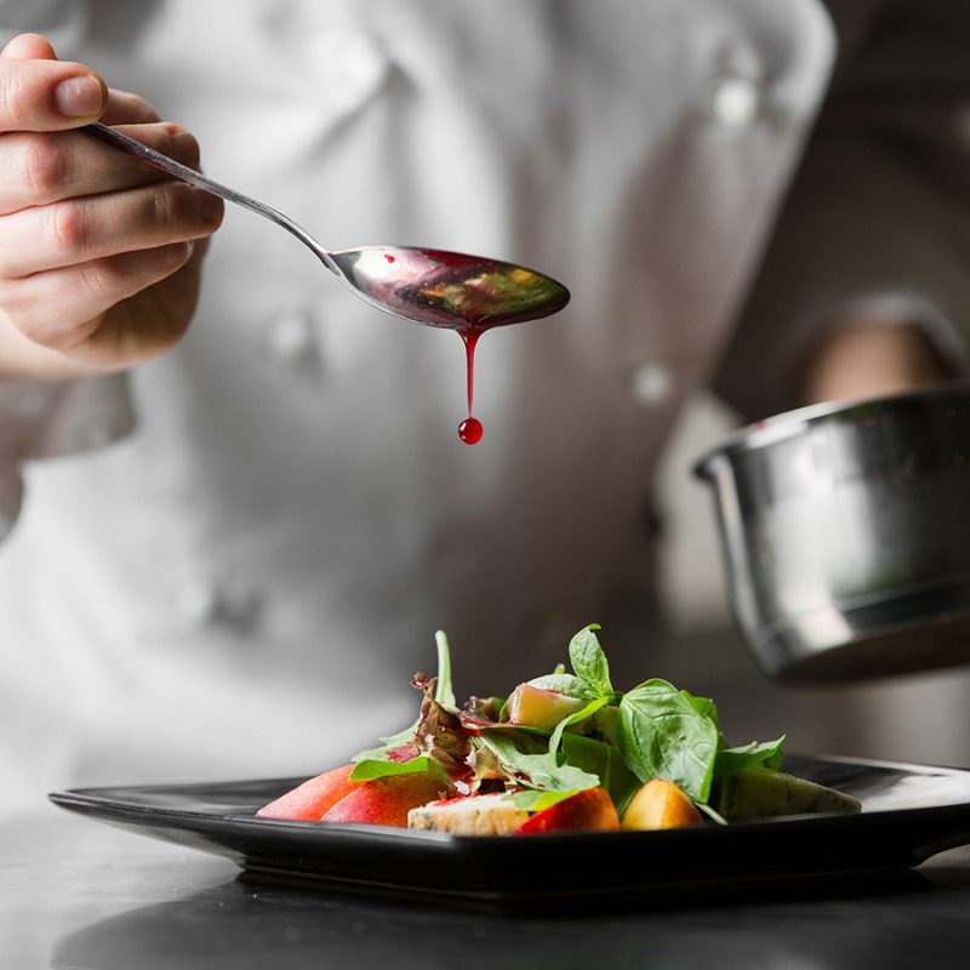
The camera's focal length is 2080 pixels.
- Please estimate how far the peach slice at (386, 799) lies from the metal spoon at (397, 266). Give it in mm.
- Approximately 166 mm
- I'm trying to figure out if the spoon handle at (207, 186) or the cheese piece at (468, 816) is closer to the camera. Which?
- The cheese piece
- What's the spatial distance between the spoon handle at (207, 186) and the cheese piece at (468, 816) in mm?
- Approximately 205 mm
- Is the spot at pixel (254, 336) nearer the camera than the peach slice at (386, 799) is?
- No
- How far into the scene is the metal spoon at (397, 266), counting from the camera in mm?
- Approximately 619 mm
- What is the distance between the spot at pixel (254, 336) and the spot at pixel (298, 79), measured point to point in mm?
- Approximately 115 mm
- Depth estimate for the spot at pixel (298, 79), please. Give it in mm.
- Approximately 919 mm
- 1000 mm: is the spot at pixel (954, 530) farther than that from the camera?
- No
